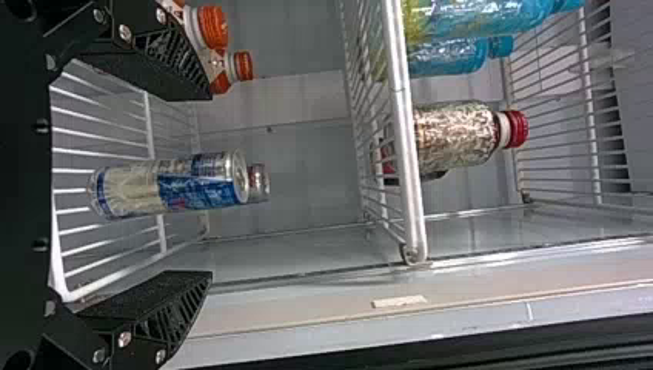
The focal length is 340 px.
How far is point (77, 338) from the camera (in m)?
0.091
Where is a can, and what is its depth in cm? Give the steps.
Position in the image: (197, 182)
Edge pixels: (165, 160), (171, 212)
Apparent span = √((171 − 165)² + (212 − 160)²) = 52 px
Real span ≈ 4.8 cm
Depth = focal length × real span ÷ apparent span = 340 × 4.8 ÷ 52 = 31.4 cm
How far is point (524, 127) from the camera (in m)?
0.315
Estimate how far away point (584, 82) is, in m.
0.425
